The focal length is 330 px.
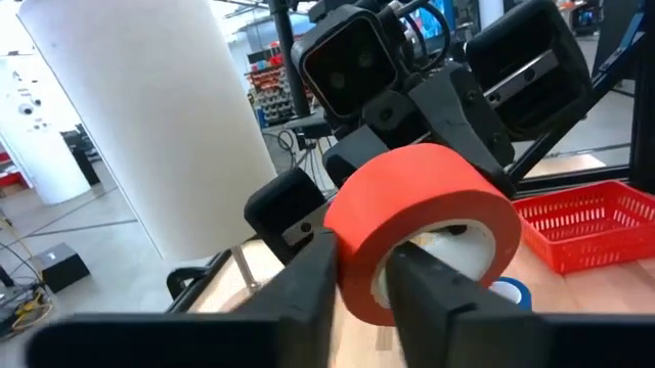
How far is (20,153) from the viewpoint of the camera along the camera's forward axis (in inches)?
141.66

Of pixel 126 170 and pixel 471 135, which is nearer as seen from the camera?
pixel 471 135

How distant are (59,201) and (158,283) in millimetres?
2912

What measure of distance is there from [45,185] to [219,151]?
4.773 metres

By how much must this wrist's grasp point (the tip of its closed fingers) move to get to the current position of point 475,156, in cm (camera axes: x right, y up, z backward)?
(4.1, 3.0, -0.6)

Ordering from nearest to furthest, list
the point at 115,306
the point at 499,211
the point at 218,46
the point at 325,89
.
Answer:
the point at 499,211
the point at 325,89
the point at 218,46
the point at 115,306

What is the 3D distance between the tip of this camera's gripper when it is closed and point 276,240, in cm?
8.5

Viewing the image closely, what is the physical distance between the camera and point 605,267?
0.396 m

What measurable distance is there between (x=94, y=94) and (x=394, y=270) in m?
0.289

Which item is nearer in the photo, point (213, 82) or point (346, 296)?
point (346, 296)

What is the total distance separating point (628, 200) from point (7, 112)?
4984mm

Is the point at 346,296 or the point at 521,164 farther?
the point at 521,164

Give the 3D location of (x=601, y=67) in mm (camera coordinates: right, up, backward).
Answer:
(378, 167, -457)

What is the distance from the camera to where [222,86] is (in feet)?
1.007

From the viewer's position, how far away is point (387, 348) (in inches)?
14.65

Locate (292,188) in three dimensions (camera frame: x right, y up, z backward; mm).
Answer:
(-21, -1, -186)

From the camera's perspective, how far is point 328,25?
178 mm

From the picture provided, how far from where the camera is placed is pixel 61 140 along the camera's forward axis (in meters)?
3.912

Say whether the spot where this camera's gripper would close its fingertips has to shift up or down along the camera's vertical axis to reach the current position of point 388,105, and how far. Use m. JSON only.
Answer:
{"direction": "up", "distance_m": 0.062}

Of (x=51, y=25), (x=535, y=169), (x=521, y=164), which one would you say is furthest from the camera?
(x=535, y=169)

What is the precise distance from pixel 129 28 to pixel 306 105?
859 millimetres

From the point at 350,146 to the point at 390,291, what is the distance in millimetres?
82

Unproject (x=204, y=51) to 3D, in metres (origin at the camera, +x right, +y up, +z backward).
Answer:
(-0.112, 0.120, -0.292)

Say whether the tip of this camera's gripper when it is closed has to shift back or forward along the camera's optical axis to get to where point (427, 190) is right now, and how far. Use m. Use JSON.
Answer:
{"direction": "back", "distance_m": 0.022}

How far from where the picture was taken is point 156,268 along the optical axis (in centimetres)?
237.0

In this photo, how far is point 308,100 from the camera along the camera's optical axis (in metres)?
1.112

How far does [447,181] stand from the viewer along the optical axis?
3.48 inches
